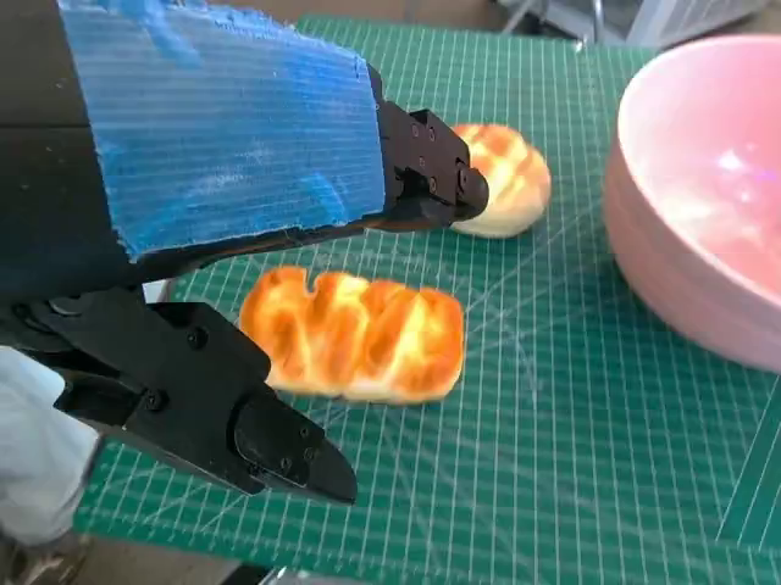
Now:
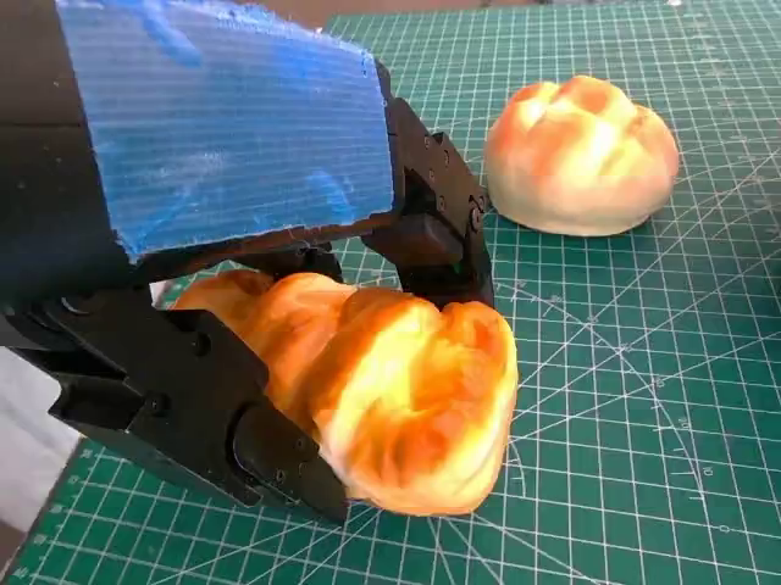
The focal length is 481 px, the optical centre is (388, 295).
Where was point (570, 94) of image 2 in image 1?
[484, 139]
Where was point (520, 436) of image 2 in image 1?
hidden
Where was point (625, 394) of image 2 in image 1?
[500, 341]
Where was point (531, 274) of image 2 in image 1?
[450, 263]
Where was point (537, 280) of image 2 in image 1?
[454, 267]
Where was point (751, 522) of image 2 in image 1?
[557, 411]
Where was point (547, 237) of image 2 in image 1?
[463, 238]
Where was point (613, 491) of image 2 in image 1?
[487, 396]
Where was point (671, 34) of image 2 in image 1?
[569, 75]
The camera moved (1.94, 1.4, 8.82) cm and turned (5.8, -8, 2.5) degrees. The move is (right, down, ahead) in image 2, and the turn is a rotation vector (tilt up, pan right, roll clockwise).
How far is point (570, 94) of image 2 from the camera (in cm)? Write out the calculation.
Same point in image 1: (484, 139)
Lens distortion: small
With the camera's turn undone = (484, 139) rotated by (-5.8, 8, -2.5) degrees = (547, 181)
Shift in y = 181 - 94 = 87 px
Pixels from centre = 181 - 295 = -114 px
Depth = (focal length * move down - pixels from centre * move ahead) / shift = (481 * 1.4 - (-114) * 8.82) / 87 = (673.4 - (-1005.48)) / 87 = 1678.88 / 87 = 19.3 cm
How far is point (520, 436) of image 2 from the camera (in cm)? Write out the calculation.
Same point in image 1: hidden, so can't triangulate
Estimated depth ≈ 15.8 cm
